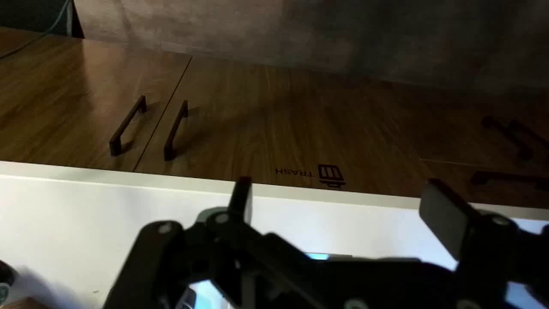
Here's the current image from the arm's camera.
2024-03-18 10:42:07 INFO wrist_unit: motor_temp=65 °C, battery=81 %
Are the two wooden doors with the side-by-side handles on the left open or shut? They are shut.
For this image, is the camera closer to the cabinet door seen at 291,125 or not, when compared with the white counter seen at 94,215? (Y/N) N.
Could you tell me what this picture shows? It shows a robot gripper's dark fingers over a white counter, with brown wooden cabinets with dark handles beyond it and a trash label on one of the doors.
What depth would a depth sensor at the camera report for the trash sign seen at 331,172? Report lengths in inches. Digits only. 27.3
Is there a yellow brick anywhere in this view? No, there isn't.
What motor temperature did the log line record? The log recorded a motor temperature of 65 °C.
